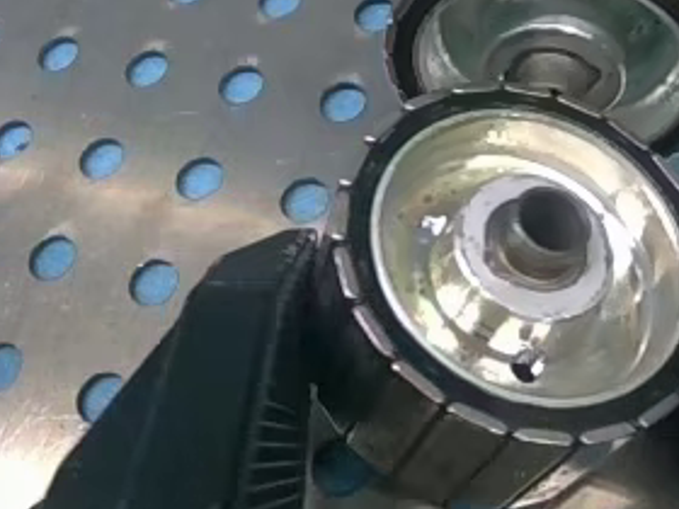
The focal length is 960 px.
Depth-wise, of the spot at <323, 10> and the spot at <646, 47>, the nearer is the spot at <646, 47>.
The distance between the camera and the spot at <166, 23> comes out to 6 inches.
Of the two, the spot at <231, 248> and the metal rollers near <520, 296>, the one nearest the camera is the metal rollers near <520, 296>.
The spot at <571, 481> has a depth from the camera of 4 inches.
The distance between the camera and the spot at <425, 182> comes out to 4 inches.
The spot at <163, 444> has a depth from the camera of 3 inches.
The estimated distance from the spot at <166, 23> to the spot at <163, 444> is 4 inches.
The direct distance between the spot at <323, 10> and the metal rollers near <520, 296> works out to 3 inches.
